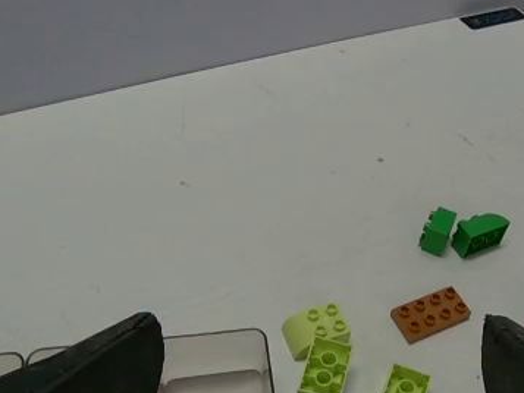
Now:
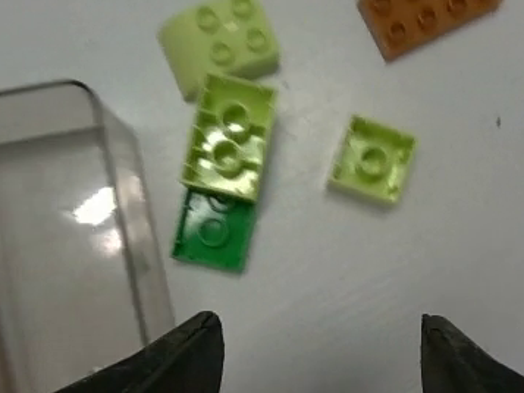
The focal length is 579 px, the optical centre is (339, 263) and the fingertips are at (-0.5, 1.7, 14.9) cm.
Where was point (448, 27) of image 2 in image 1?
[442, 325]
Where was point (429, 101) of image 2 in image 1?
[435, 364]
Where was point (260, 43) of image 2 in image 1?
[341, 327]
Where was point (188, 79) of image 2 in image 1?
[298, 348]
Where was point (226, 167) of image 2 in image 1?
[323, 387]
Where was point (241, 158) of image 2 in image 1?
[332, 382]
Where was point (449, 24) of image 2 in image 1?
[443, 324]
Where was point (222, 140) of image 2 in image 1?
[322, 370]
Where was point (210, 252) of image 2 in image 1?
out of view
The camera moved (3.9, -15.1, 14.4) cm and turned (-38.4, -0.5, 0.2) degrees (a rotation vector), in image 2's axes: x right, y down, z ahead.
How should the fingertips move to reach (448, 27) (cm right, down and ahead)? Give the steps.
Same point in image 1: (442, 325)
Lens distortion: small
With the camera's turn undone = (442, 325) rotated by (38.4, 0.5, -0.2) degrees = (466, -104)
Parallax in y = -104 - 27 = -131 px
Pixels from centre = -104 - 263 = -367 px
Depth = (focal length × move down - pixels from centre × move ahead) / parallax = (579 × (-15.1) - (-367) × 14.4) / (-131) = (-8742.9 - (-5284.8)) / (-131) = -3458.1 / (-131) = 26.4 cm
Right of the camera = (x - centre x) × depth / focal length = (448 - 339) × 26.4 / 579 = 5.0 cm
Down from the camera = (y - centre y) × depth / focal length = (27 - 263) × 26.4 / 579 = -10.8 cm
From the fingertips = (right, down, depth) - fingertips = (5.0, -10.8, 26.4) - (-0.5, 1.7, 14.9) = (5.5, -12.5, 11.5) cm
Between the fingers? no
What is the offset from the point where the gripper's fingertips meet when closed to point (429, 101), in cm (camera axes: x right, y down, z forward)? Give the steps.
Same point in image 1: (435, 364)
Lens distortion: small
With the camera's turn undone = (435, 364) rotated by (38.4, 0.5, -0.2) degrees = (452, -52)
Parallax in y = -52 - 101 = -153 px
Pixels from centre = -52 - 263 = -315 px
Depth = (focal length × move down - pixels from centre × move ahead) / parallax = (579 × (-15.1) - (-315) × 14.4) / (-153) = (-8742.9 - (-4536)) / (-153) = -4206.9 / (-153) = 27.5 cm
Right of the camera = (x - centre x) × depth / focal length = (429 - 339) × 27.5 / 579 = 4.3 cm
Down from the camera = (y - centre y) × depth / focal length = (101 - 263) × 27.5 / 579 = -7.7 cm
From the fingertips = (right, down, depth) - fingertips = (4.3, -7.7, 27.5) - (-0.5, 1.7, 14.9) = (4.8, -9.4, 12.6) cm
Between the fingers? no
